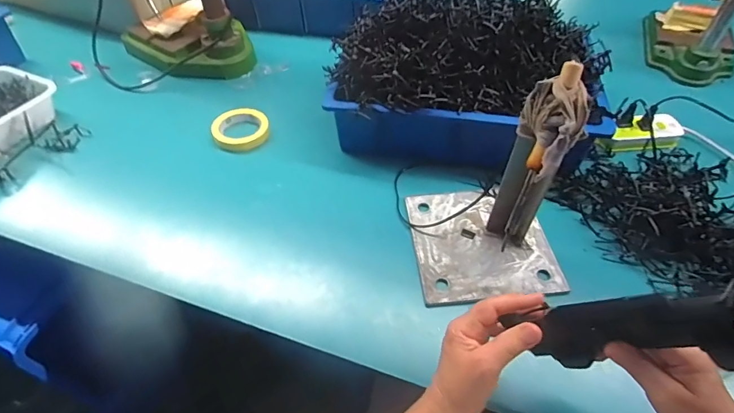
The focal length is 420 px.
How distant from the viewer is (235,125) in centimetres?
80.3

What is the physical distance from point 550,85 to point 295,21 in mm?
747

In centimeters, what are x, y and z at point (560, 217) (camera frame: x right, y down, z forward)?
(30.1, 1.7, 65.0)

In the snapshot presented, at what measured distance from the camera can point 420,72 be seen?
633 millimetres

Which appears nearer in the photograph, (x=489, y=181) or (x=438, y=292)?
(x=438, y=292)

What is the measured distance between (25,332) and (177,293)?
31.9 cm

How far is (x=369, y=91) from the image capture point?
661 millimetres

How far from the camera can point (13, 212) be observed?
2.229 feet

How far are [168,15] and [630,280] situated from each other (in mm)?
1056

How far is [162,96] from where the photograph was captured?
87.0 centimetres

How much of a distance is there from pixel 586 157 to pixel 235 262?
2.057 feet

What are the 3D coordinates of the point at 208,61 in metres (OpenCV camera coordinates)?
(-0.345, -0.316, 0.901)

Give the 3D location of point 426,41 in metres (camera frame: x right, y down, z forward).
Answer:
(0.089, -0.250, 0.632)

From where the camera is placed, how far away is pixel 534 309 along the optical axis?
41.3cm

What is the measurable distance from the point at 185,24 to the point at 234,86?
0.212 m

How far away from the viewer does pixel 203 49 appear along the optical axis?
885 mm

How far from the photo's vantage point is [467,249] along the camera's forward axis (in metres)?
0.617

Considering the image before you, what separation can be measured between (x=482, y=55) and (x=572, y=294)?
0.381 metres

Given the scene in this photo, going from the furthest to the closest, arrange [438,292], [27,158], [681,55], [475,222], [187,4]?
[187,4]
[681,55]
[27,158]
[475,222]
[438,292]

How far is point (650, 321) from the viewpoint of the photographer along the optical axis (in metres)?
0.343

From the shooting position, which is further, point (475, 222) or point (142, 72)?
point (142, 72)

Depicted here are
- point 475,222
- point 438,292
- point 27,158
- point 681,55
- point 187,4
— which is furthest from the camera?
point 187,4
